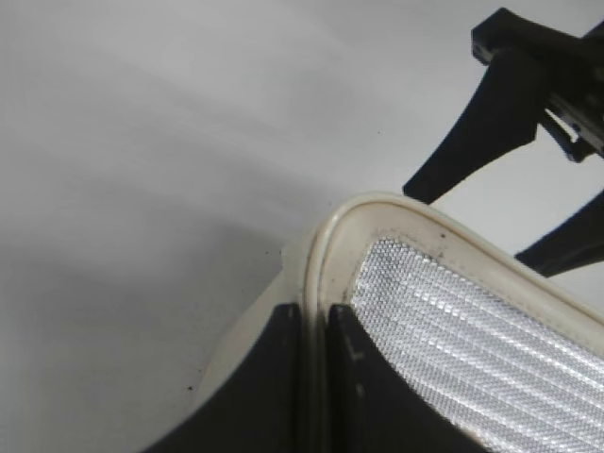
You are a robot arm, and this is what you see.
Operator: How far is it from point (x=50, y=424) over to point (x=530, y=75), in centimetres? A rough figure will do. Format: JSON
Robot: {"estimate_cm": 26}
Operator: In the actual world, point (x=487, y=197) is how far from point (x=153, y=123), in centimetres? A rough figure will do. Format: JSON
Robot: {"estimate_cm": 25}
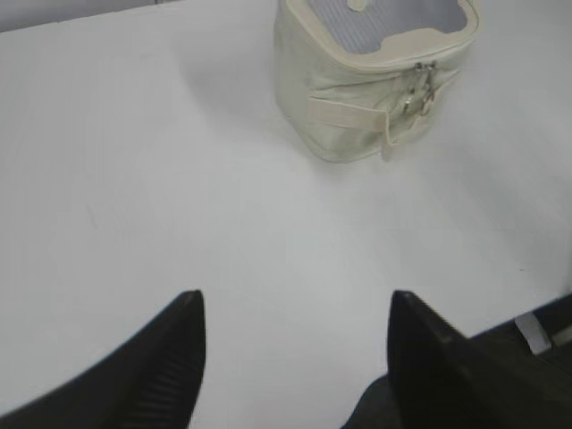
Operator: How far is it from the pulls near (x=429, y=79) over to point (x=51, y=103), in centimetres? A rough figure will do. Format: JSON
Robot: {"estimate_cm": 43}
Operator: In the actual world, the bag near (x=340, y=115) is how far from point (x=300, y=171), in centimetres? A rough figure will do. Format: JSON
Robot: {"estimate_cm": 8}
